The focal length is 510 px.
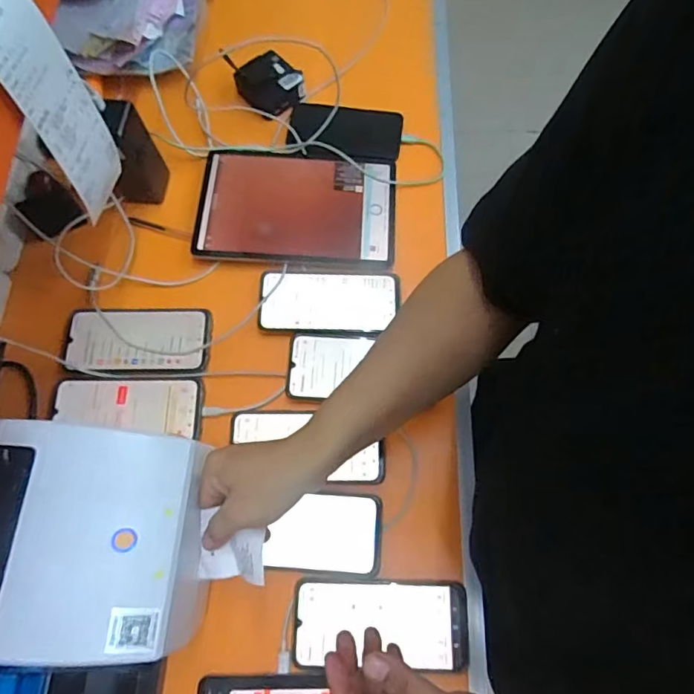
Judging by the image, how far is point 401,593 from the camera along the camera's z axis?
51.6 cm

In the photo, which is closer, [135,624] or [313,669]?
[135,624]

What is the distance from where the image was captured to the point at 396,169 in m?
0.686

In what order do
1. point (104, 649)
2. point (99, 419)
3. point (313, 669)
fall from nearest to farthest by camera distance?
1. point (104, 649)
2. point (313, 669)
3. point (99, 419)

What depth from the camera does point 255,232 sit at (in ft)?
2.108

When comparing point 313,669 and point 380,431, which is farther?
point 313,669

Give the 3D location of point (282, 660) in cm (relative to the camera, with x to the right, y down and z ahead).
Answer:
(-6.4, 31.0, 50.4)

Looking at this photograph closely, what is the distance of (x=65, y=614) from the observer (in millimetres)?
378

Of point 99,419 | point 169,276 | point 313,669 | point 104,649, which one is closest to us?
point 104,649

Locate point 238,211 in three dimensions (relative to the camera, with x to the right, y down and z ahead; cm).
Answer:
(-13.8, -17.2, 64.8)

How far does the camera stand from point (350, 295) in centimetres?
62.6

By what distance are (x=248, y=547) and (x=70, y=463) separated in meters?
0.159

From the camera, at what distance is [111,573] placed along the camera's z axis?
393mm

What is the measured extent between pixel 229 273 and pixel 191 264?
52 millimetres

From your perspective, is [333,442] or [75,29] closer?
[333,442]

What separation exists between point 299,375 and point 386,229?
226mm

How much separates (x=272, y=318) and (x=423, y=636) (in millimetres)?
376

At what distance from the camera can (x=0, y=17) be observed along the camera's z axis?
0.374 meters

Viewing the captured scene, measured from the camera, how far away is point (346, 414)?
43.5cm

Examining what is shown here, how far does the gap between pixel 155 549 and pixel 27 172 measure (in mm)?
531

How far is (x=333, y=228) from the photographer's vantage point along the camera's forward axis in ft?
2.121

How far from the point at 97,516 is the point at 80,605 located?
0.208ft

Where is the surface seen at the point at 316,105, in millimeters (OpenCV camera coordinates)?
(-44, -348, 735)
